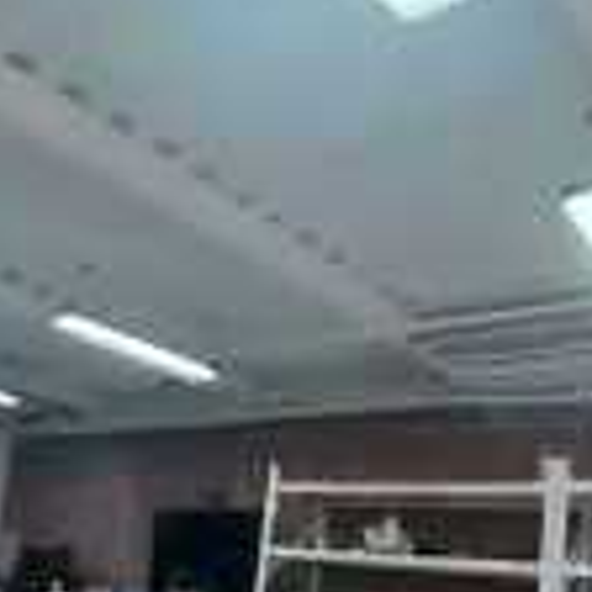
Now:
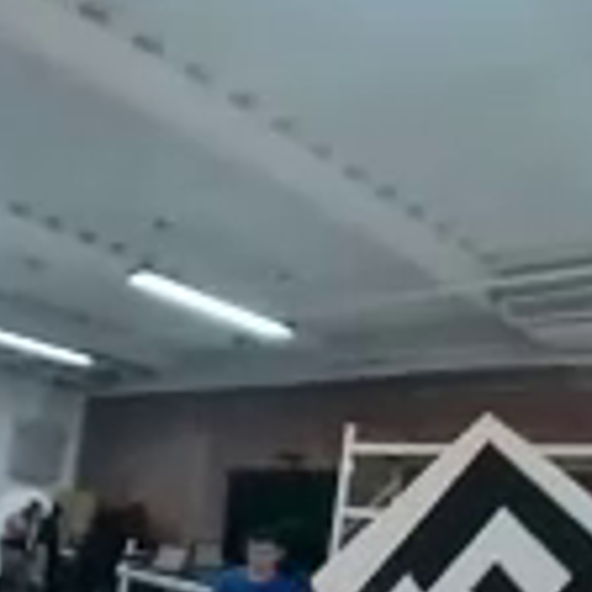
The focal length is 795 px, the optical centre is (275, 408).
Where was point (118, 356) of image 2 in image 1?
[44, 397]
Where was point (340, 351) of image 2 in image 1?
[263, 392]
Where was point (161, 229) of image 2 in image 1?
[85, 272]
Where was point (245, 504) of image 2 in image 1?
[170, 544]
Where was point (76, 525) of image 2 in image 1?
[1, 566]
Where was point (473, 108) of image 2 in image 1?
[389, 159]
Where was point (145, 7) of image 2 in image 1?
[70, 58]
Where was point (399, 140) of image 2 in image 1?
[318, 188]
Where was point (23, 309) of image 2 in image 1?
out of view
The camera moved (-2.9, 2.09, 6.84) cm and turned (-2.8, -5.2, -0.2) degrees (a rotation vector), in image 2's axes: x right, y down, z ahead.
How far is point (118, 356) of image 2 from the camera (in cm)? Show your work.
In image 1: (44, 397)
Lens distortion: small
Without the rotation = (44, 397) rotated by (2.8, 5.2, 0.2) degrees = (120, 358)
Disparity in x = 120 − 118 = 2 px, too small to triangulate
Depth ≈ 568.5 cm
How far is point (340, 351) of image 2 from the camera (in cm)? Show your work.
In image 1: (263, 392)
Lens distortion: small
Without the rotation = (263, 392) rotated by (2.8, 5.2, 0.2) degrees = (335, 353)
Disparity in x = 335 − 340 = -5 px, too small to triangulate
Depth ≈ 588.8 cm
